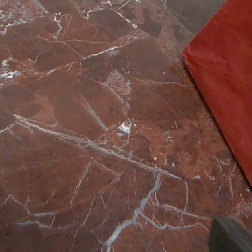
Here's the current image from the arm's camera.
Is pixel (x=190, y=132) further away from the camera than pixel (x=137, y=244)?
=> yes
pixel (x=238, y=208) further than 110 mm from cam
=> yes
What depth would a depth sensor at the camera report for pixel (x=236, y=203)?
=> 247 mm
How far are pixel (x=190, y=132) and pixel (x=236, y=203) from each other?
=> 61 mm
